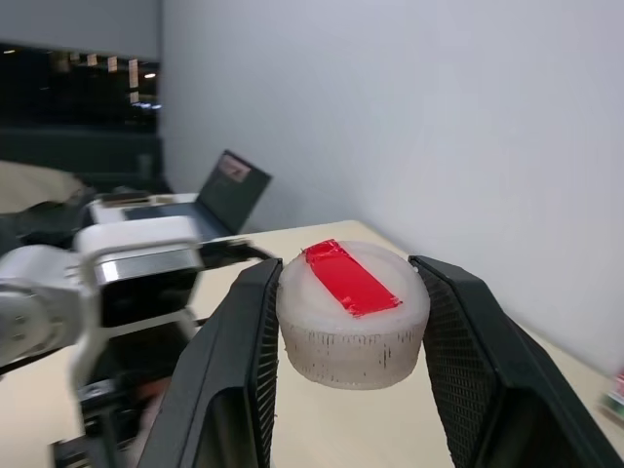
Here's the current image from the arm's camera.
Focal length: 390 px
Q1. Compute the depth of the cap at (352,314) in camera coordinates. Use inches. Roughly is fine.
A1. about 3 inches

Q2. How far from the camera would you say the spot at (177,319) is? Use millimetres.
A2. about 174 millimetres

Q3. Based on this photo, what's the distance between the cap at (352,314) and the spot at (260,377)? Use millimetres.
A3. about 24 millimetres

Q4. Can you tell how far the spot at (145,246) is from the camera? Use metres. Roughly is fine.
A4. about 0.15 metres

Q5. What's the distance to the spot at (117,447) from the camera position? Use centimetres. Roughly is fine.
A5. about 16 centimetres

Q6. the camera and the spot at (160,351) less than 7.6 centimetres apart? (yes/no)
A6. no

